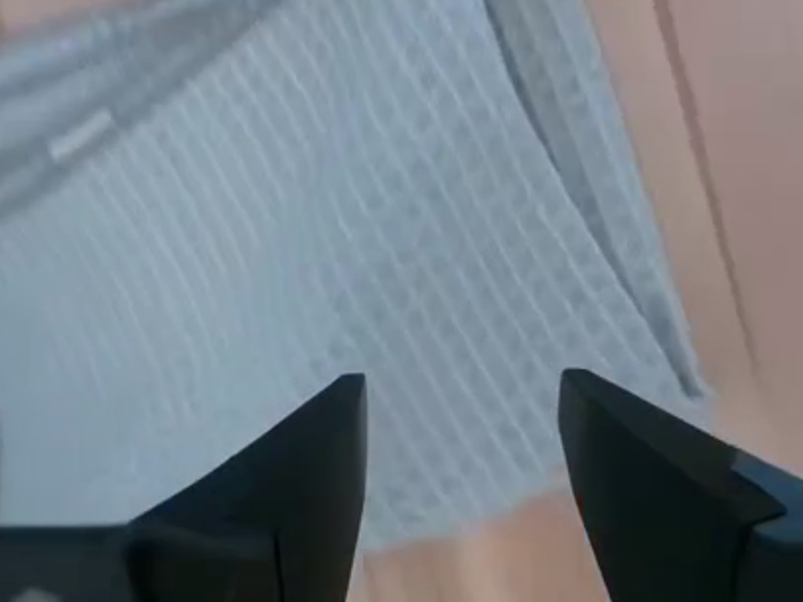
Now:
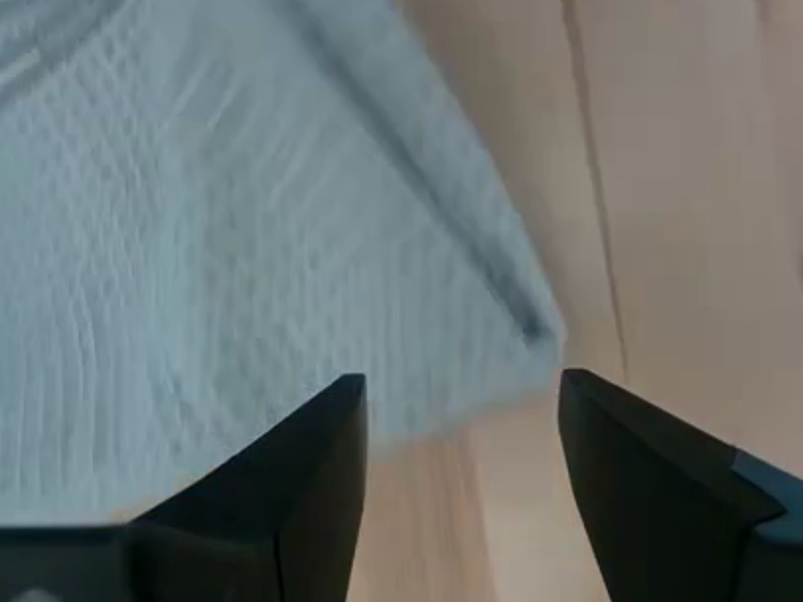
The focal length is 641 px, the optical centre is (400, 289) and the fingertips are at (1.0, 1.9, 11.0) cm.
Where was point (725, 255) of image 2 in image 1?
out of view
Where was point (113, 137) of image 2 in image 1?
[201, 198]
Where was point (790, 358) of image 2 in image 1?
out of view
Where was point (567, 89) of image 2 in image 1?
[677, 121]
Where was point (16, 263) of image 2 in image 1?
[95, 330]
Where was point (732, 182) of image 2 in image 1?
out of view
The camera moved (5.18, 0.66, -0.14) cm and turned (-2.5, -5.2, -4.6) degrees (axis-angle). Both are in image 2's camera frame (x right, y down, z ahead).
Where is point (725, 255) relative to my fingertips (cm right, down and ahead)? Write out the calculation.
Same point in image 1: out of view, so can't triangulate
Estimated depth ~ 15.5 cm
Right of the camera = (x - centre x) * depth / focal length = (725 - 400) * 15.5 / 641 = 7.9 cm
Down from the camera = (y - centre y) * depth / focal length = (255 - 289) * 15.5 / 641 = -0.8 cm
From the fingertips = (right, down, depth) - fingertips = (7.9, -0.8, 15.5) - (1.0, 1.9, 11.0) = (6.9, -2.7, 4.5) cm
Is that point where the fingertips would close? no
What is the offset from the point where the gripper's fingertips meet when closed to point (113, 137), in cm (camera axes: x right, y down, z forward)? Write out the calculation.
Same point in image 1: (201, 198)
Lens distortion: small
Corrected for the turn = (201, 198) rotated by (2.5, 5.2, 4.6) degrees = (271, 159)
Shift in x = 271 - 113 = 158 px
Pixels from centre = 271 - 400 = -129 px
Depth = (focal length * move right - pixels from centre * move ahead) / shift = (641 * 5.18 - (-129) * (-0.14)) / 158 = (3320.38 - 18.06) / 158 = 3302.32 / 158 = 20.9 cm
Right of the camera = (x - centre x) * depth / focal length = (113 - 400) * 20.9 / 641 = -9.4 cm
Down from the camera = (y - centre y) * depth / focal length = (137 - 289) * 20.9 / 641 = -5.0 cm
From the fingertips = (right, down, depth) - fingertips = (-9.4, -5.0, 20.9) - (1.0, 1.9, 11.0) = (-10.4, -6.9, 9.9) cm
Is that point where the fingertips would close? no
